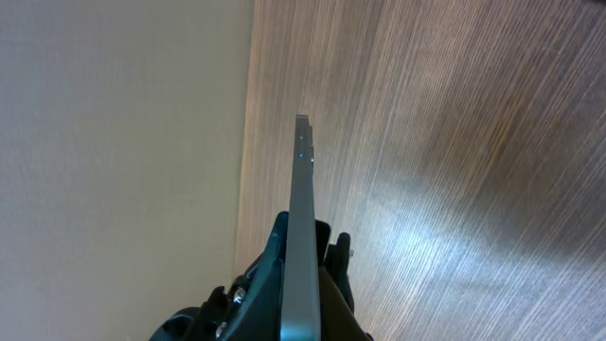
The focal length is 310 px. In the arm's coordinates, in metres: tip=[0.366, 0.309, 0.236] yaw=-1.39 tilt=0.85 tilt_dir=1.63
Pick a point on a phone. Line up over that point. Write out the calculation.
Phone: at (302, 208)
Where the gripper would land: (526, 147)
Error right in the picture ≈ -0.008 m
Error up in the picture ≈ 0.020 m (measured parallel to the ground, though from here the point appears below the landing spot)
Picture right, in the arm's axes = (cos(yaw), sin(yaw)) = (cos(-1.39), sin(-1.39)) = (0.180, -0.984)
Picture up, in the arm's axes = (-sin(yaw), cos(yaw)) = (0.984, 0.180)
Move = error right × picture right + error up × picture up = -0.008 × (0.180, -0.984) + 0.020 × (0.984, 0.180) = (0.018, 0.011) m
Target = tip + move = (0.366, 0.309) + (0.018, 0.011) = (0.384, 0.320) m
Distance to move = √(0.018² + 0.011²) = 0.021 m
Already lined up (within 0.02 m)? 0.021 ≥ 0.02, so no
